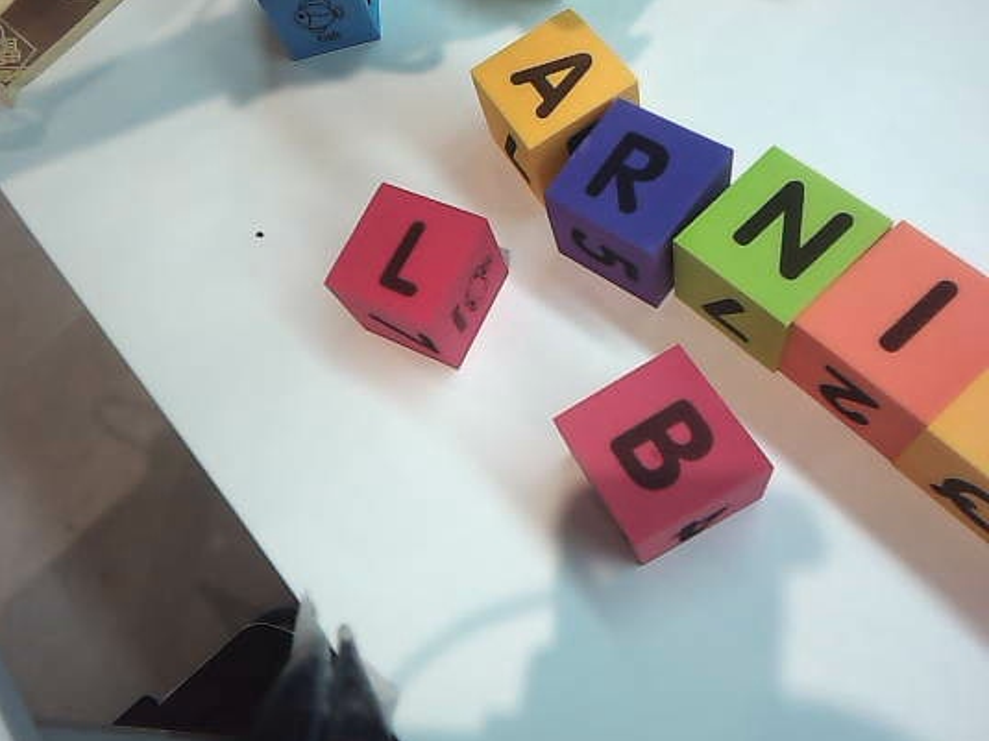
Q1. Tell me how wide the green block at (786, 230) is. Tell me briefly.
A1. Around 6.5 centimeters across.

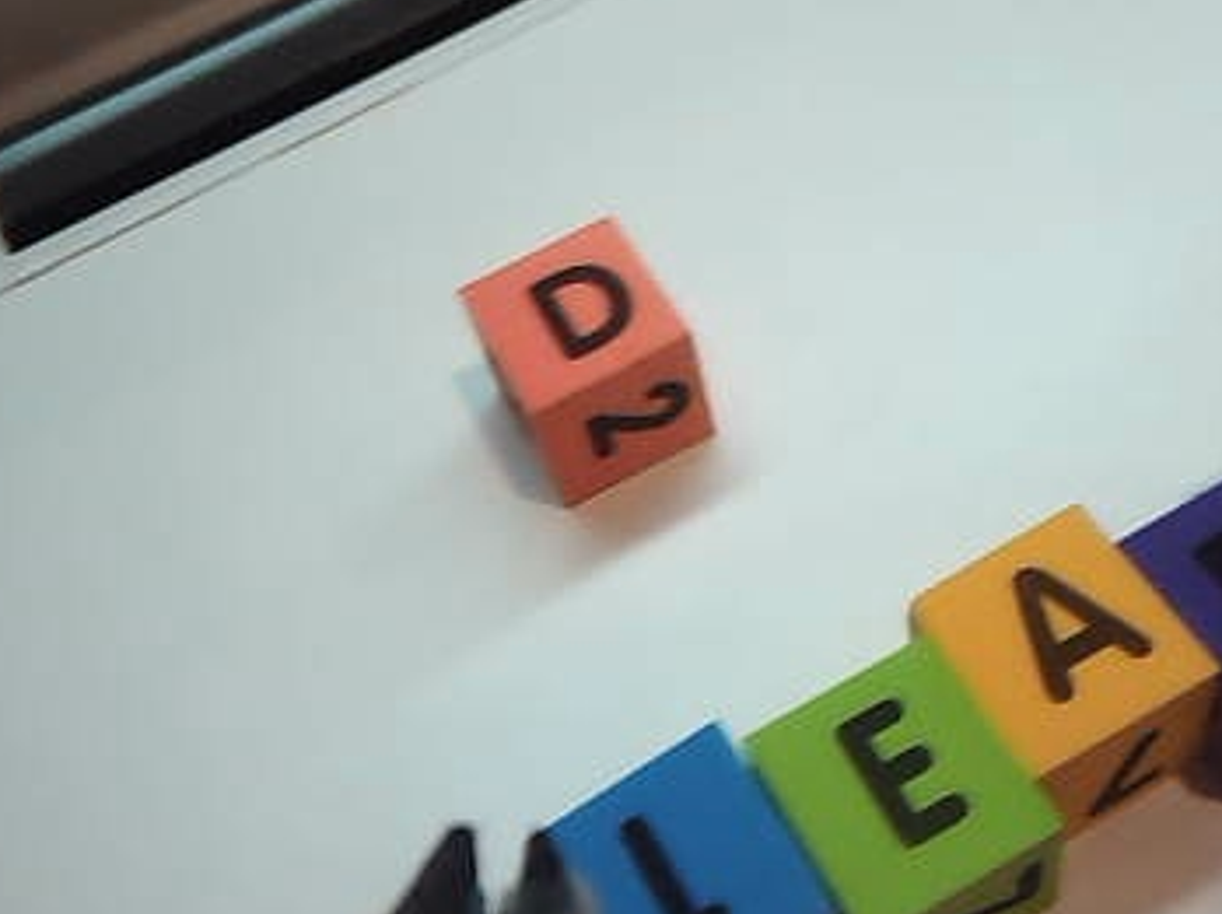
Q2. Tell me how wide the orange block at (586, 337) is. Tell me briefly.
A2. Around 5.0 centimeters across.

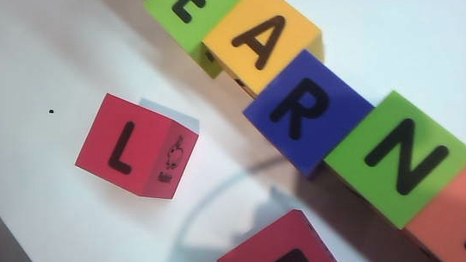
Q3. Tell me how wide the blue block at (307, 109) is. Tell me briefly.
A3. Around 5.0 centimeters across.

